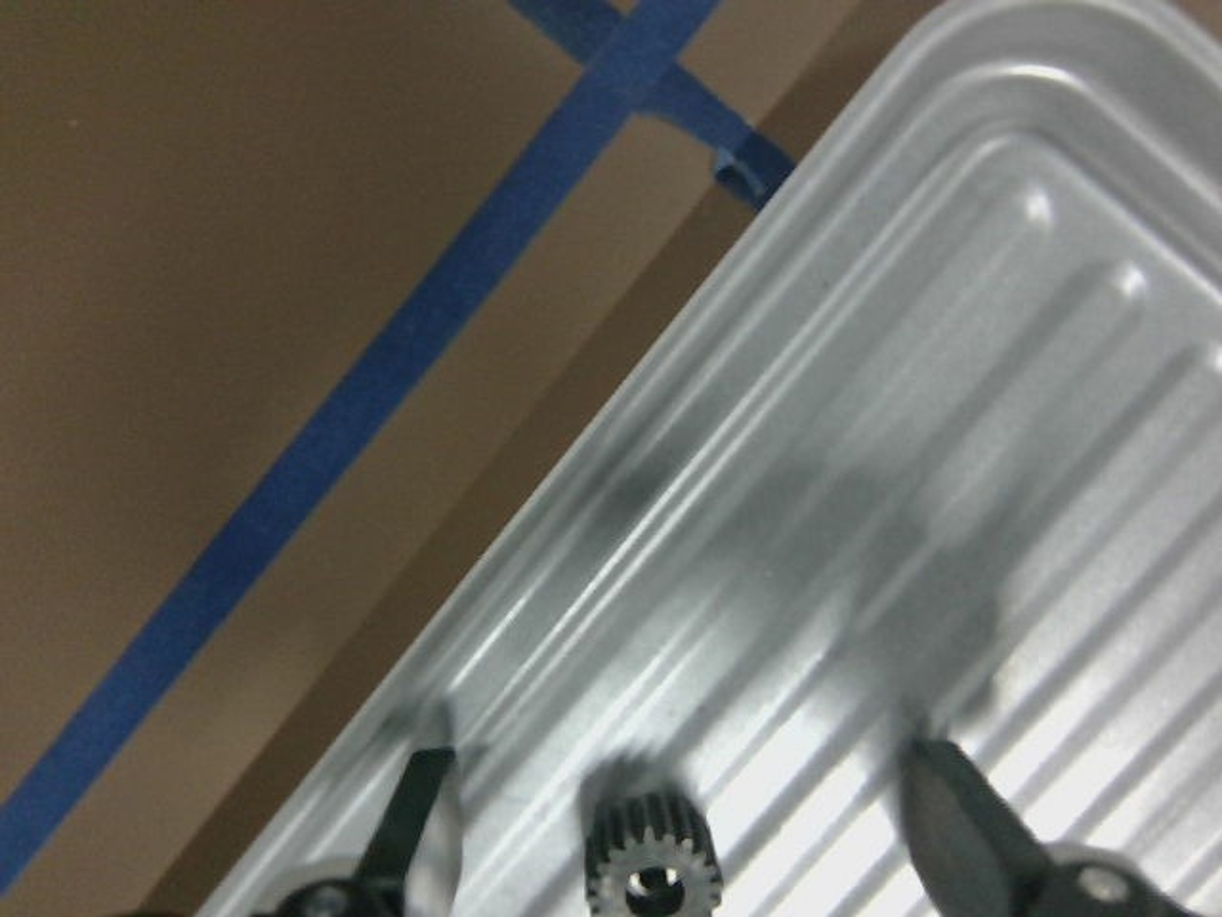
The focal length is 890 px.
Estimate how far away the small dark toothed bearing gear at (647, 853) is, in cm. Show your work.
Real size ≈ 2.0 cm
Endpoints: (587, 853), (713, 853)
Size in pixels = 713 - 587 = 126 px
Depth = focal length · real size / size in pixels = 890 · 2.0 / 126 = 14.1 cm
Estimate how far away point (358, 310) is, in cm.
14.3
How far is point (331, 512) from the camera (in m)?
0.15
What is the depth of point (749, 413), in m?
0.14
